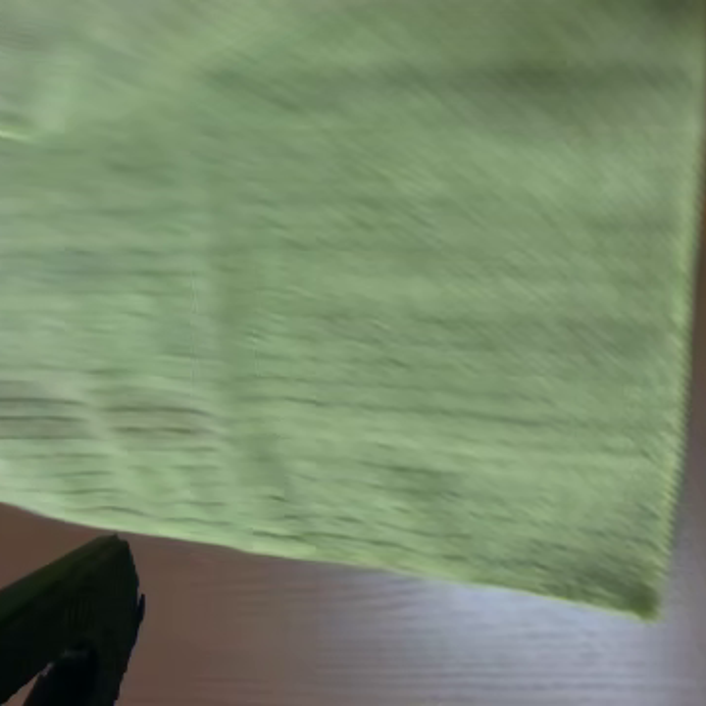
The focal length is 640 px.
Relative to where the hand is now, is the cloth at pixel (295, 293) left or right?
Answer: left
How far is it, along the gripper's heading, from the fingertips to the cloth at pixel (295, 293) (inches)? Leave out the unit.
Answer: 5.0
